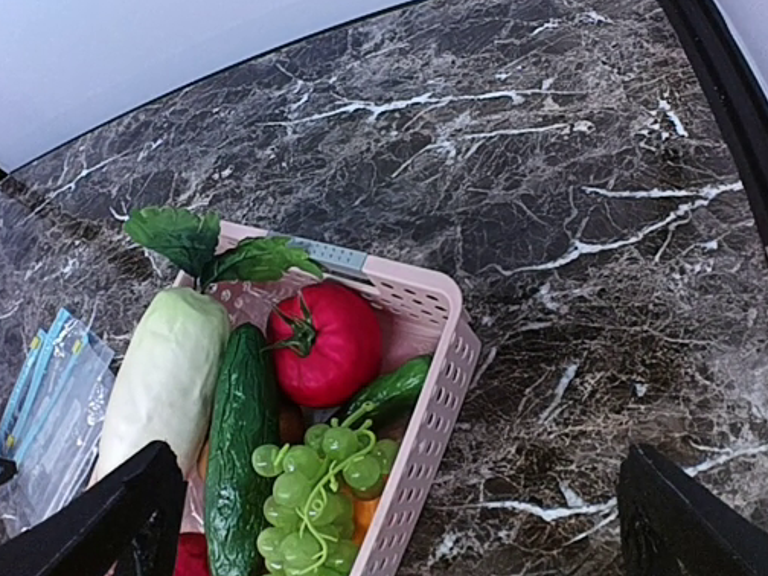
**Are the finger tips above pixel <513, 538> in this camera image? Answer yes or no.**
Yes

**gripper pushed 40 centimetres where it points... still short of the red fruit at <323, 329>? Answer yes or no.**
No

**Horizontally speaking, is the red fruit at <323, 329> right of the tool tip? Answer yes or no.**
No

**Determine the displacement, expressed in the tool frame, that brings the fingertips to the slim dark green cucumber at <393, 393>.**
0.4 centimetres to the left, then 13.2 centimetres down, then 15.7 centimetres forward

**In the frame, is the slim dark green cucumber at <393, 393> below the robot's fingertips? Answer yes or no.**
No

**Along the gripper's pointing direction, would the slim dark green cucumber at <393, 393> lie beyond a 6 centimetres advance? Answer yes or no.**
Yes

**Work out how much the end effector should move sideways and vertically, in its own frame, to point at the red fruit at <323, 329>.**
4.6 centimetres to the left, then 10.6 centimetres down

